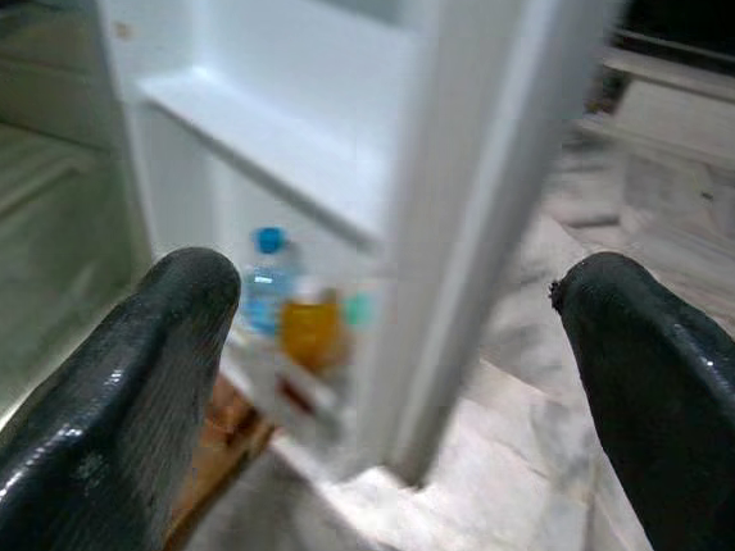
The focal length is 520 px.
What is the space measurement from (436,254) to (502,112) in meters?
0.103

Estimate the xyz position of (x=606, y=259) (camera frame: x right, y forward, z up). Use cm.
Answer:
(4.4, 9.6, 0.3)

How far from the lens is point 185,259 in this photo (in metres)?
0.091

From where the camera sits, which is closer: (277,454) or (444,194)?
(444,194)

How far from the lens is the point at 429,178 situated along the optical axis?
0.309 m

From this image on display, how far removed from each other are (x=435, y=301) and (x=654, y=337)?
0.314 meters

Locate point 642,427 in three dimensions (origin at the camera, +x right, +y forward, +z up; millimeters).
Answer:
(41, 80, -23)

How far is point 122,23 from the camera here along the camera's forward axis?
1.555 ft

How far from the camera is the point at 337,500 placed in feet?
2.918

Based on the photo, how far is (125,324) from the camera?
6.9 cm

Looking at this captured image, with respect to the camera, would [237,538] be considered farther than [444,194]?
Yes

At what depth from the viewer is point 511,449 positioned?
3.261 ft

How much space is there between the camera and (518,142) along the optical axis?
0.307 metres

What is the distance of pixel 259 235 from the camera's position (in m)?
0.505

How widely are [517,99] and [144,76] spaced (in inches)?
15.22

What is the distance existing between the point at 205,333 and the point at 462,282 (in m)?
0.304

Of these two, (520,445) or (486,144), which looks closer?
(486,144)

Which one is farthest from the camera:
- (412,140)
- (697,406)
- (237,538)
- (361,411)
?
(237,538)

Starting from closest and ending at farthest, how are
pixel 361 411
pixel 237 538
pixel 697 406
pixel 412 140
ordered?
pixel 697 406, pixel 412 140, pixel 361 411, pixel 237 538

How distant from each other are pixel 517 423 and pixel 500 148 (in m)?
0.837

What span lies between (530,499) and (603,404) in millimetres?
951

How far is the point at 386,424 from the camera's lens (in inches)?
18.66

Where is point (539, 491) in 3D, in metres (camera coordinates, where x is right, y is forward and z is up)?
(0.305, 0.946, -0.384)
